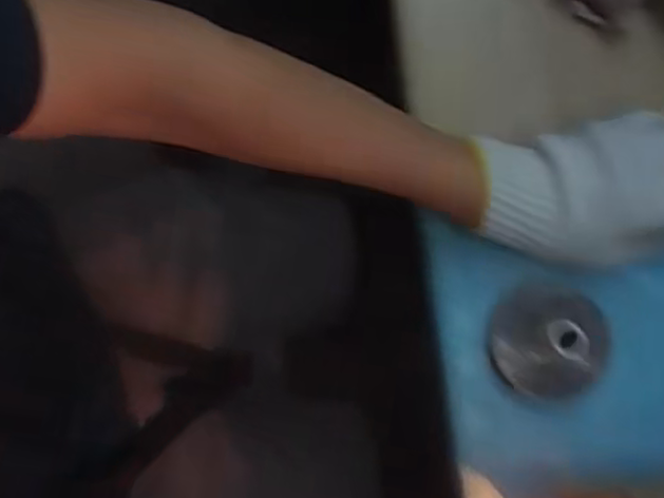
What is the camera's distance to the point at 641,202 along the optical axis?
461mm

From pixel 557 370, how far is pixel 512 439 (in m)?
0.058

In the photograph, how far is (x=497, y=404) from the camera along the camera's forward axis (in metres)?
0.502

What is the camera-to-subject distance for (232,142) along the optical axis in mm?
412

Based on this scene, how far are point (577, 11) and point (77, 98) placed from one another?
0.355m

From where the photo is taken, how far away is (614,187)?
464 millimetres

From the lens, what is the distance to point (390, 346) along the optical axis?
0.725 metres

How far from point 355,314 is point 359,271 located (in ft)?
0.145

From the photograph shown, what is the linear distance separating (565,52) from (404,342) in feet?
1.030

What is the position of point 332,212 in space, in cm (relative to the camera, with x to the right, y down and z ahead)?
(0.0, -3.6, 70.2)

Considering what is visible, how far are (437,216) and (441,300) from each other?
5.9 cm

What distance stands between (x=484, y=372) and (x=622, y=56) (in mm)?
289

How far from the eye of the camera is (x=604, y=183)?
46.7 centimetres

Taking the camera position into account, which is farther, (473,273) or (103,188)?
(103,188)

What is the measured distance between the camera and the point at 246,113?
0.400 m

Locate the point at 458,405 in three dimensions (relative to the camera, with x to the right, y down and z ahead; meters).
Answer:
(0.088, 0.109, 0.500)

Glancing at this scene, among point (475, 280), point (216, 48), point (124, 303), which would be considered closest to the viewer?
point (216, 48)

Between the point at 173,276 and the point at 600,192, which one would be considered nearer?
the point at 600,192

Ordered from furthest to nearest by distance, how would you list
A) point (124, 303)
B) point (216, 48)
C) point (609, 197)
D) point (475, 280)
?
point (124, 303) → point (475, 280) → point (609, 197) → point (216, 48)

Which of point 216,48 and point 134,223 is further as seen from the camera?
point 134,223

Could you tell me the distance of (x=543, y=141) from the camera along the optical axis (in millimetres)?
482

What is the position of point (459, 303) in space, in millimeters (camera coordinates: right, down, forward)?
(91, 39, 510)

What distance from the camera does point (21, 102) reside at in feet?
1.021
